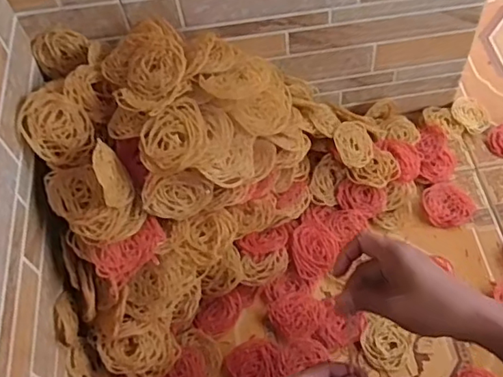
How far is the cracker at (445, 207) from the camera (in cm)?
69.8
